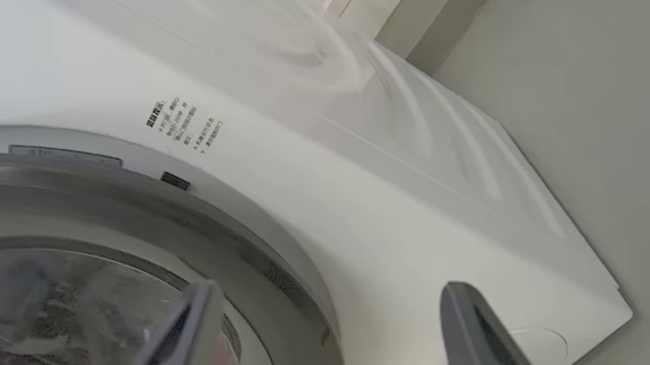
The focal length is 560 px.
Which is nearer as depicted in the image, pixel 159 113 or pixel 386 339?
pixel 159 113

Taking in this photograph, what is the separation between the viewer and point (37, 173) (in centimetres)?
34.6

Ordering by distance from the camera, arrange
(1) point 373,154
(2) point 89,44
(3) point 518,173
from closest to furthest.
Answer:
(2) point 89,44
(1) point 373,154
(3) point 518,173

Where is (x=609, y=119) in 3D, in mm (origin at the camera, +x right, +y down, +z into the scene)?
(361, -80, 727)

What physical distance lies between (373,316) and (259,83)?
22.8cm

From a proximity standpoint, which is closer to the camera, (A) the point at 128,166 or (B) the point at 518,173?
(A) the point at 128,166

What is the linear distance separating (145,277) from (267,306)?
101 millimetres

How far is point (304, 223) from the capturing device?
17.25 inches

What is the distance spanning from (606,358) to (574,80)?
423 millimetres

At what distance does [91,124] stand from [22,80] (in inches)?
1.93

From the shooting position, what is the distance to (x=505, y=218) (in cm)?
52.2

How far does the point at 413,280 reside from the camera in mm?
478

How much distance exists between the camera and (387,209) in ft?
1.44

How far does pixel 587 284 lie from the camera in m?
0.51

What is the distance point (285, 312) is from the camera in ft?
1.39

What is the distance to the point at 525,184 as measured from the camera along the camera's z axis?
0.68m

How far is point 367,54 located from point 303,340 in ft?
1.38

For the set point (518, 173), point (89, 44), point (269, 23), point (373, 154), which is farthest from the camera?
point (518, 173)

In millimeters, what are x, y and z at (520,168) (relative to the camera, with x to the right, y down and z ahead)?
(250, -17, 730)

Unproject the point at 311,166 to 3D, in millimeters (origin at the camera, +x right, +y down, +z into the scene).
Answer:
(-12, -11, 413)

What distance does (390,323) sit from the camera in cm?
50.3

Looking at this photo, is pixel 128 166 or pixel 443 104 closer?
pixel 128 166

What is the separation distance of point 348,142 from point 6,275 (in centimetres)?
29.8
